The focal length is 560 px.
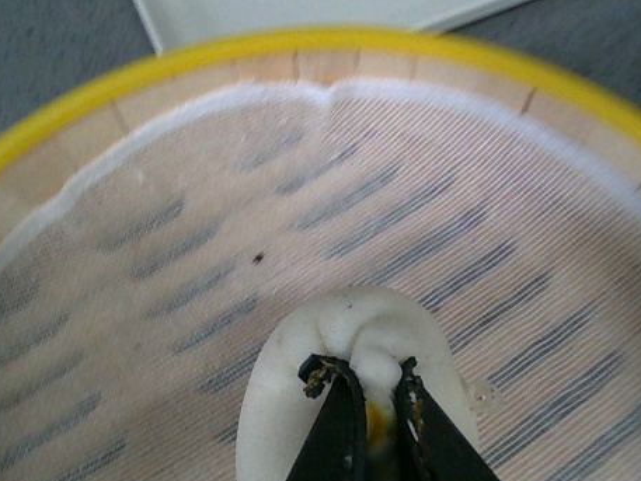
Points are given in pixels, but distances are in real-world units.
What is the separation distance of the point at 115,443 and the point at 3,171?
0.07 meters

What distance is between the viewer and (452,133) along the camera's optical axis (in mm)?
165

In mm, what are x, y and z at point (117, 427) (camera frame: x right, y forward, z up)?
(-52, 140, -48)

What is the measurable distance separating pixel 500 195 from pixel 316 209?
2.11 inches

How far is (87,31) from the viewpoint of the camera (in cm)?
25.6

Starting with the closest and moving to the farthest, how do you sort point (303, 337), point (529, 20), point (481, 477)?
point (481, 477), point (303, 337), point (529, 20)

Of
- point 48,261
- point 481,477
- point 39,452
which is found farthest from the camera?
point 48,261

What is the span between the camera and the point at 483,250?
0.16 m

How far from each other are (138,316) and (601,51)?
20.9 centimetres

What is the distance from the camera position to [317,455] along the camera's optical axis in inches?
2.89

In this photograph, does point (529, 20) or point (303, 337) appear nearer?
point (303, 337)

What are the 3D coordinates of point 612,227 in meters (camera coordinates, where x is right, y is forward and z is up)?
(0.078, 0.149, 0.003)

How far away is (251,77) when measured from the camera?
161mm

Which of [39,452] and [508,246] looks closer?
[39,452]

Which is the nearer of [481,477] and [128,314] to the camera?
[481,477]

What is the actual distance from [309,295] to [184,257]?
39 mm

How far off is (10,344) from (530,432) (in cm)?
13.8

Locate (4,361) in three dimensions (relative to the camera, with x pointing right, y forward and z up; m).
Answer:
(-0.085, 0.148, -0.033)

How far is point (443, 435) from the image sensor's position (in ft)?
0.25

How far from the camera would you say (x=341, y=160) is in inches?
6.86

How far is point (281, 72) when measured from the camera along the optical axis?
0.526 ft

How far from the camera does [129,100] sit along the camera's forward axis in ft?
0.50

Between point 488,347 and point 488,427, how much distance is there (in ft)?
0.07
